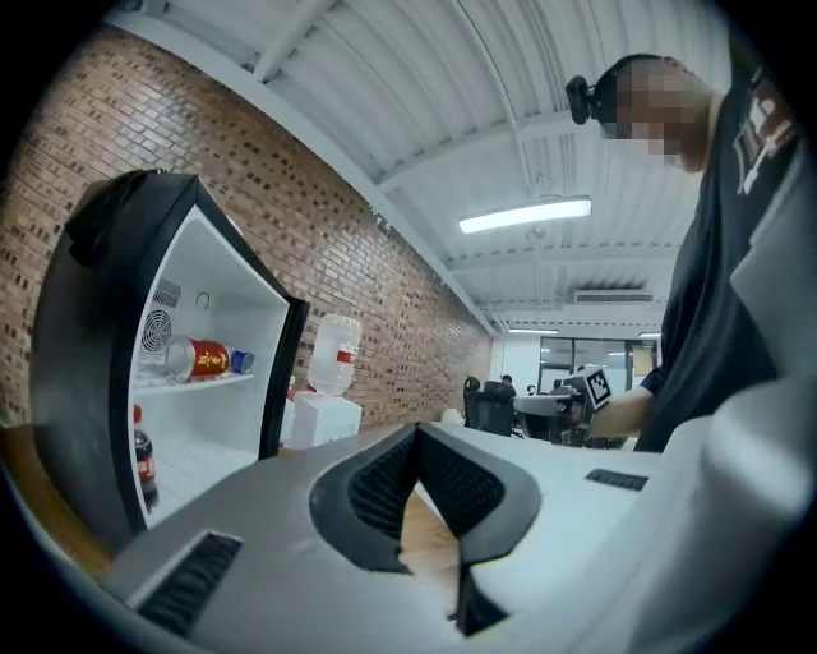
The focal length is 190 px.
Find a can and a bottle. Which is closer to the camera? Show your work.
Can: pixel (243, 362), depth ≈ 35.6 cm
Bottle: pixel (333, 359), depth ≈ 97.0 cm
Comparison: 35.6 < 97.0
Closer: can
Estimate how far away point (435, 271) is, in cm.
270.1
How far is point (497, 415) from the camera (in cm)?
148.7
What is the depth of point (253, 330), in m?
0.423
